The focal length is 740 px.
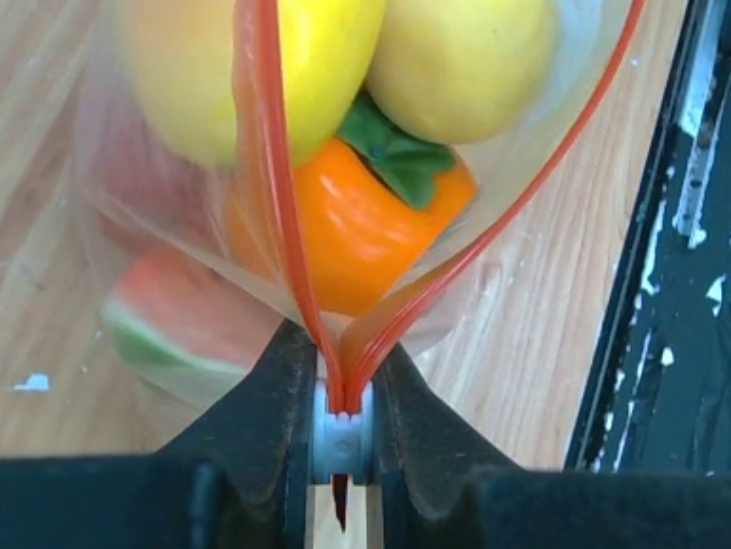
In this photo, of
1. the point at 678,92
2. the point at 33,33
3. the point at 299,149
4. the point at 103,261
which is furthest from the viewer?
the point at 678,92

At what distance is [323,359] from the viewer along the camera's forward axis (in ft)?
0.389

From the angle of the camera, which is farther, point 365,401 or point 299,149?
point 299,149

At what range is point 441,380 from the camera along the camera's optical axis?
331mm

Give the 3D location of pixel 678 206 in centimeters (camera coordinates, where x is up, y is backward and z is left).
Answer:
(3.4, -36.6, -15.4)

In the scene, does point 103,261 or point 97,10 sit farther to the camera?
point 97,10

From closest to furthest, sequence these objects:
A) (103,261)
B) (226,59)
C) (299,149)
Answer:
(226,59)
(299,149)
(103,261)

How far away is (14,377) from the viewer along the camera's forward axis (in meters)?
0.310

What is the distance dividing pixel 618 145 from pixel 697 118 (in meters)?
0.048

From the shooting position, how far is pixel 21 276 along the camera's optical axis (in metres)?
0.320

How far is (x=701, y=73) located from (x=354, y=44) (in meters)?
0.284

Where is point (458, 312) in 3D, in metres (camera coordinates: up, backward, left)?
(-0.017, -0.339, -0.042)

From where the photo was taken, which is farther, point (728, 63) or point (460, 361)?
point (728, 63)

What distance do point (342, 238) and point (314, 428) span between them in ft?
0.356

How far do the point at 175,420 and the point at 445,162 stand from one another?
0.562 ft

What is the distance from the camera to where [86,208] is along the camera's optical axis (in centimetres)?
32.7

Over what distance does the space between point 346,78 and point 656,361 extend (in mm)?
236

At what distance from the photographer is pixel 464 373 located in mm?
333

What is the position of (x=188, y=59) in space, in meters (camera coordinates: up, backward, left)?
(0.046, -0.155, 0.037)

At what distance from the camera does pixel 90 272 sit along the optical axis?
32.4 cm

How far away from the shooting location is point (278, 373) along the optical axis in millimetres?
111

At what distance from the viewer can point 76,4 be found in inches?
13.96
